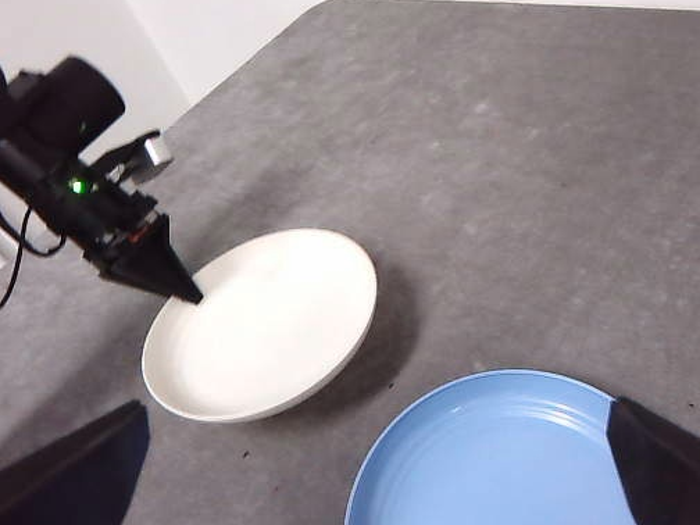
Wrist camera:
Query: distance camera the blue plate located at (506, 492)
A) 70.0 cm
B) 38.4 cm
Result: B
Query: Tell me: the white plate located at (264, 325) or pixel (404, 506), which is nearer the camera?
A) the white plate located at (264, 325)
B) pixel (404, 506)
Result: B
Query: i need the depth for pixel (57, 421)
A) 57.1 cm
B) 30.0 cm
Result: A
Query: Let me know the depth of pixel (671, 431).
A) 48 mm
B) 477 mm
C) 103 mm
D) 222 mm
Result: C
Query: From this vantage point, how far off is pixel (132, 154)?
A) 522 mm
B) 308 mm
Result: A
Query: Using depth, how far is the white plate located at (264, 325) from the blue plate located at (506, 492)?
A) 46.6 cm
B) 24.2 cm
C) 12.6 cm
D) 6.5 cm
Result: B
